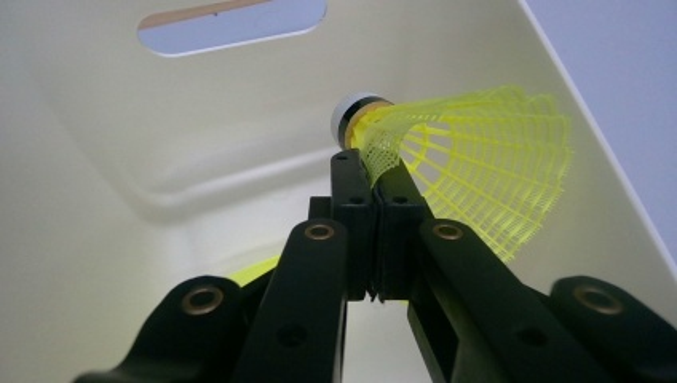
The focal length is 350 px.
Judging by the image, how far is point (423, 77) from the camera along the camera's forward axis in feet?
0.613

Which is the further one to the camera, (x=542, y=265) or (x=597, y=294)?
(x=542, y=265)

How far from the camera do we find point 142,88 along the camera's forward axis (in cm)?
17.0

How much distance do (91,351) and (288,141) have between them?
0.170 m

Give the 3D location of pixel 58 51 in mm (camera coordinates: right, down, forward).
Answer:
(-111, -56, 137)

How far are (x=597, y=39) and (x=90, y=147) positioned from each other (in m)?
0.398

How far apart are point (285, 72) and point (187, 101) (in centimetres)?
5.5

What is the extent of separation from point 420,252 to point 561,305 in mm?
27

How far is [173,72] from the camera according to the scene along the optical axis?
170mm

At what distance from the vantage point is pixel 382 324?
216mm

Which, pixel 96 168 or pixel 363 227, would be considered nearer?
pixel 363 227

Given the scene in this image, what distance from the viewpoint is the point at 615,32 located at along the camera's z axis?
31.2cm

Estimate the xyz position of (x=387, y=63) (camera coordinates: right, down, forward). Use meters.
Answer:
(0.027, -0.071, 0.192)

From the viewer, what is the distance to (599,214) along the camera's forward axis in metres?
0.258

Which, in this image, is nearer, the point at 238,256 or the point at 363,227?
the point at 363,227

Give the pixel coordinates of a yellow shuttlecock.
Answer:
(470,171)

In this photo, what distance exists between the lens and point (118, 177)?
0.636ft

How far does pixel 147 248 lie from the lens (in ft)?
0.704
